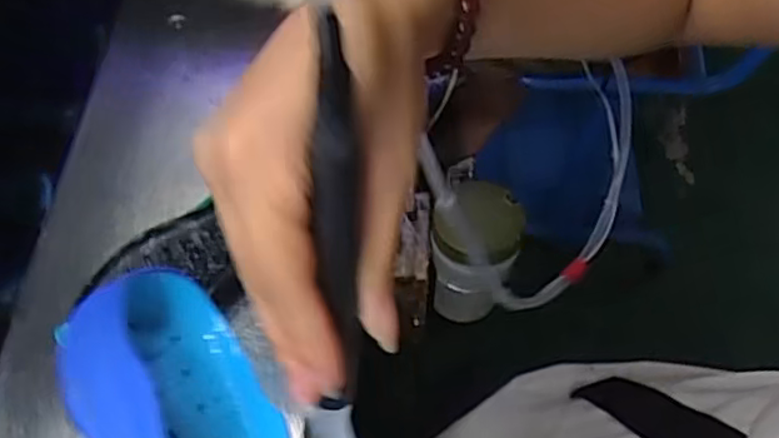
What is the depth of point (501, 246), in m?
0.61
